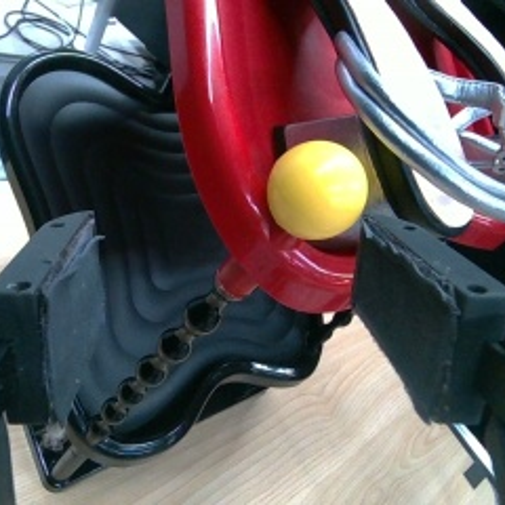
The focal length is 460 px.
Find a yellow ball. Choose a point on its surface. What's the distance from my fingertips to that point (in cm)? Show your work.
Where the fingertips would meet: at (238, 283), depth ≈ 11.4 cm
Yellow ball: at (318, 177), depth ≈ 13.8 cm
Forward = object depth - fingertip depth = 13.8 - 11.4 = 2.4 cm
Right of the fingertips ≈ 2.6 cm
Down from the fingertips ≈ -3.0 cm
Distance = √(forward² + right² + down²) = √(2.4² + 2.6² + (-3.0)²) = 4.6 cm
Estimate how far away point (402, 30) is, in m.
0.177
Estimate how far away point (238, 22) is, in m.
0.179
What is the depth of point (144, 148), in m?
0.382
